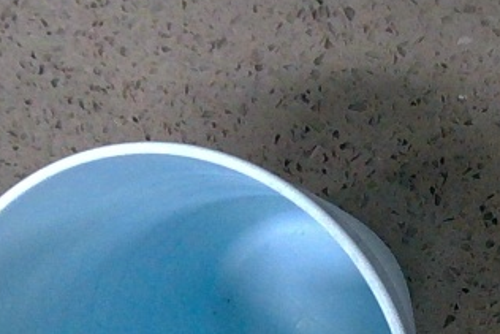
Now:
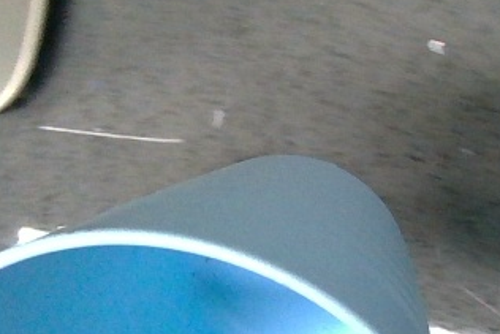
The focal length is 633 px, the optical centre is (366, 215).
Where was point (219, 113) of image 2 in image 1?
out of view
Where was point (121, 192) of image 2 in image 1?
out of view
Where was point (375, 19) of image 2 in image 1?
out of view
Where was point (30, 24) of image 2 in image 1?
out of view
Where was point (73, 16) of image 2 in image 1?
out of view
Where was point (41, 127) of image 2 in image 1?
out of view
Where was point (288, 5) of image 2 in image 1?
out of view
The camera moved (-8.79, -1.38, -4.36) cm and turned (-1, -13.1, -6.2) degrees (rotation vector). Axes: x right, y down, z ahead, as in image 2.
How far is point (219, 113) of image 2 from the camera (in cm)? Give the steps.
In image 1: out of view, so can't triangulate
Estimated depth: about 28.8 cm
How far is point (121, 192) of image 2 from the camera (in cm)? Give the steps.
In image 1: out of view, so can't triangulate
Estimated depth: about 31.2 cm
